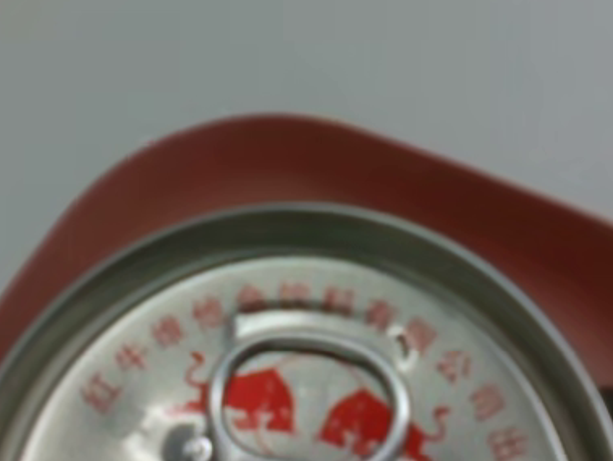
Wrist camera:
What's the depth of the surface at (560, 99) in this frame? 24.2 centimeters
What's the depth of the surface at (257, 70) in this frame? 25.5 centimeters
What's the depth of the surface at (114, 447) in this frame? 9.5 centimeters
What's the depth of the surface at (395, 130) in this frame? 24.1 centimeters
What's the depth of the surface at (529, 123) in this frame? 23.9 centimeters
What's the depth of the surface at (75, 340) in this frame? 9.9 centimeters
